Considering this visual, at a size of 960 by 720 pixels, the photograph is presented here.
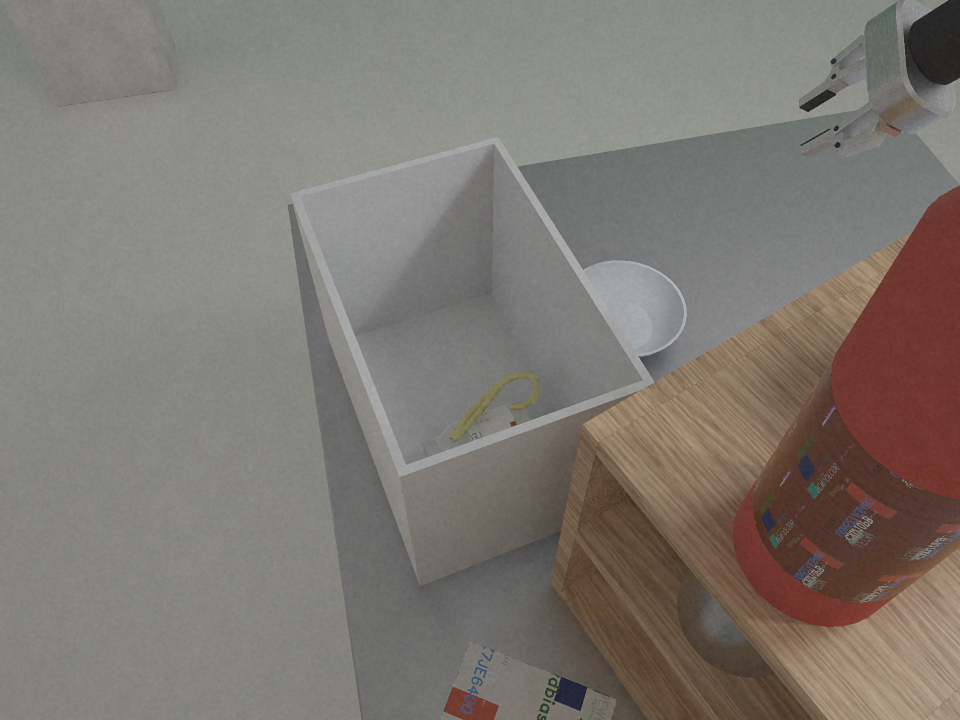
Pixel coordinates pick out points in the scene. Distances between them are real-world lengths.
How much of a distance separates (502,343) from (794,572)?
0.52m

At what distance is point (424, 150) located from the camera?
202.6 centimetres

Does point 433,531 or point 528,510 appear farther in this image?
point 528,510

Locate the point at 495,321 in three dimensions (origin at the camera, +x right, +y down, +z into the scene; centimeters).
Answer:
(1.7, -4.3, 89.5)

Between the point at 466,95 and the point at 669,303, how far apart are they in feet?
4.75

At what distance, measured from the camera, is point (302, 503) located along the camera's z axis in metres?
1.47

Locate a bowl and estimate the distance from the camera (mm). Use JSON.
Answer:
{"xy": [640, 303], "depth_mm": 905}

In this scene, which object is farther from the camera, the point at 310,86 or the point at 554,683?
the point at 310,86

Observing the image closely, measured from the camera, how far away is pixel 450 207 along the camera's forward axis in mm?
784

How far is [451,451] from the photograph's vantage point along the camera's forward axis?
1.822ft

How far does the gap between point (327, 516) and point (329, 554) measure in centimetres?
7.3

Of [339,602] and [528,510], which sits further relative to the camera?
[339,602]

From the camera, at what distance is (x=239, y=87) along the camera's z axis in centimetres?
217.5

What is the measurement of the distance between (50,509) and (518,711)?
45.67 inches

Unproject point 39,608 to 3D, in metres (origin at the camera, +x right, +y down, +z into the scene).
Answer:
(-0.752, 0.424, 1.357)

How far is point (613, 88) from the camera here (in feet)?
7.12

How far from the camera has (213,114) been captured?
6.922ft

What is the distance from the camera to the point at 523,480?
0.63m
